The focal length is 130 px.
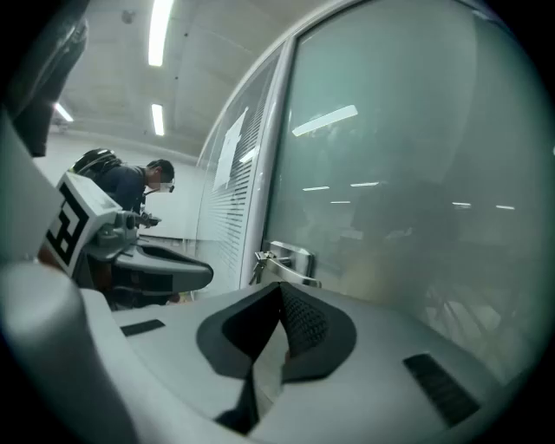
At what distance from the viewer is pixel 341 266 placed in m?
0.207

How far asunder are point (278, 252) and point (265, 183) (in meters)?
0.202

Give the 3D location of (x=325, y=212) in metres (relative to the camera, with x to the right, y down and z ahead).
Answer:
(0.092, -0.014, 0.244)

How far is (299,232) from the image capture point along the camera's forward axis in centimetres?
28.6

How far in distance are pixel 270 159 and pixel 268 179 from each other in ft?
0.206

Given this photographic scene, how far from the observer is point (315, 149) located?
27.5 cm

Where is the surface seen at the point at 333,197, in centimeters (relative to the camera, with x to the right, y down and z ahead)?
(10.4, -4.2, 23.4)

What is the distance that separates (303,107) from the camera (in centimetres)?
31.6

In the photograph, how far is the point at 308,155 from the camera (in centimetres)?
29.0

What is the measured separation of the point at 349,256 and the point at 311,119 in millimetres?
340

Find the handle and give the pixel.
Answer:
(290, 273)

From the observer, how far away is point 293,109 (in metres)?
0.349

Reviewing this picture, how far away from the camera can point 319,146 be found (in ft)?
0.877

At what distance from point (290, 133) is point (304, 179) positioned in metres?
0.177

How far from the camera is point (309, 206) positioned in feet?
0.903

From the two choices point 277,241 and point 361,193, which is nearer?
point 361,193

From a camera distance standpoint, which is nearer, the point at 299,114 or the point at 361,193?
the point at 361,193
